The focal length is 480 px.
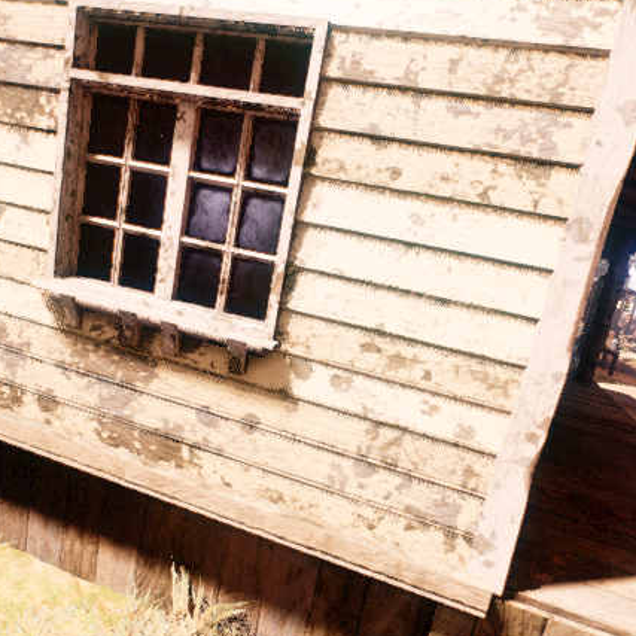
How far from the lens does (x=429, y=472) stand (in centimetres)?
220

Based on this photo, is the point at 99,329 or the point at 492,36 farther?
the point at 99,329

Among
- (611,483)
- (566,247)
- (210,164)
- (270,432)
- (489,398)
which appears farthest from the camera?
(210,164)

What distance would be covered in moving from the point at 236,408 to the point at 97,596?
1662 millimetres

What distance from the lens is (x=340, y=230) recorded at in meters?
2.27

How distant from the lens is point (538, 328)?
1995 mm

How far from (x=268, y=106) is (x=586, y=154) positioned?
4.65 ft

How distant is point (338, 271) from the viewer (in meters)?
2.28

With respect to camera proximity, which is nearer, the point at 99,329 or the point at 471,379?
the point at 471,379

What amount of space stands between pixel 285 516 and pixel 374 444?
0.60 metres

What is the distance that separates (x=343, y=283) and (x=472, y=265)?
605 mm

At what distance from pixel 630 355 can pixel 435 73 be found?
29.2 metres

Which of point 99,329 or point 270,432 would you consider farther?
point 99,329

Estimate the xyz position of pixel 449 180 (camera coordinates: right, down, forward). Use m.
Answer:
(0.58, -0.59, 2.09)

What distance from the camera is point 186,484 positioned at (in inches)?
100

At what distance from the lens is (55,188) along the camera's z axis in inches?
108

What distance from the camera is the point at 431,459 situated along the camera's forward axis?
220cm

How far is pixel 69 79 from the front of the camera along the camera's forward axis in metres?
2.66

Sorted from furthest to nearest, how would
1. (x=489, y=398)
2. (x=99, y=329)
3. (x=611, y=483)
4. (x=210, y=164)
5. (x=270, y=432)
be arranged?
1. (x=210, y=164)
2. (x=611, y=483)
3. (x=99, y=329)
4. (x=270, y=432)
5. (x=489, y=398)

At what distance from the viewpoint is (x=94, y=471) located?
275cm

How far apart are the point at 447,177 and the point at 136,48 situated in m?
1.76

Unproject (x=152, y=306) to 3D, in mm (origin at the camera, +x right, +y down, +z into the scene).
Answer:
(-866, -53, 2604)

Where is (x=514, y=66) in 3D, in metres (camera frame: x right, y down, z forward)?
(0.81, -1.03, 1.98)
